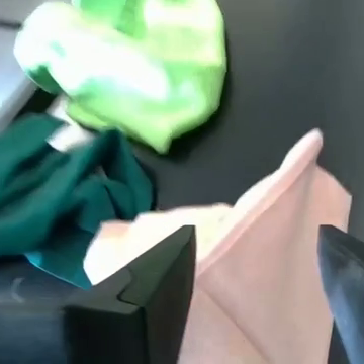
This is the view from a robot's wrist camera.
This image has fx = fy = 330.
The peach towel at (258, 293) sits 0.052m from the gripper's fingertips.
